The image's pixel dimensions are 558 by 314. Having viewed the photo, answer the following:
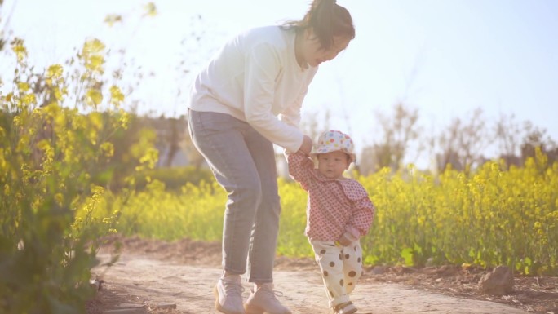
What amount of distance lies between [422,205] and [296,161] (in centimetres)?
290

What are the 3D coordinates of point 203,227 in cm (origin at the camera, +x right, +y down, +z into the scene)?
(-117, 110, 1146)

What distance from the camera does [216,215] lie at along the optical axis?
1138 cm

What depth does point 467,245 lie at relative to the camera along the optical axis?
6.36 meters

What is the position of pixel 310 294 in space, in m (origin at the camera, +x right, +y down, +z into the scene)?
(0.23, 1.01, 5.45)

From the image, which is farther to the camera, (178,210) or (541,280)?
(178,210)

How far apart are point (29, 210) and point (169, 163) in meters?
26.4

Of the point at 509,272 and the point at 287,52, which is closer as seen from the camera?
the point at 287,52

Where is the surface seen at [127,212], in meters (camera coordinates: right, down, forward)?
(-2.53, 0.93, 12.41)

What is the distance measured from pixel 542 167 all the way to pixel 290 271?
339 centimetres

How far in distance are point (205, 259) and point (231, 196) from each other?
5222 millimetres

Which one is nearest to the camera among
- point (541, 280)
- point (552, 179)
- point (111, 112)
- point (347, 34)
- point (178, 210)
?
point (347, 34)

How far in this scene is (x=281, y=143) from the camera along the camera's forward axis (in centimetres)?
391

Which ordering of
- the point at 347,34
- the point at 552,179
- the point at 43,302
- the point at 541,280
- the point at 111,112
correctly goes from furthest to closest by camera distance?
1. the point at 552,179
2. the point at 541,280
3. the point at 111,112
4. the point at 347,34
5. the point at 43,302

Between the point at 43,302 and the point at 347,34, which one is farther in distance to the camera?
the point at 347,34

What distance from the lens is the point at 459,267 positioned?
20.0ft

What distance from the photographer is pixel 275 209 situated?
13.2ft

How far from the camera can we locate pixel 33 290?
2.19 metres

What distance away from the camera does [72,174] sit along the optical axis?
320 cm

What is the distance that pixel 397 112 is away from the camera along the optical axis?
24078 mm

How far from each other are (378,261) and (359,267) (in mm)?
2880

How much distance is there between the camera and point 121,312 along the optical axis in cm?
399

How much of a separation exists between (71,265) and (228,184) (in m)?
1.51
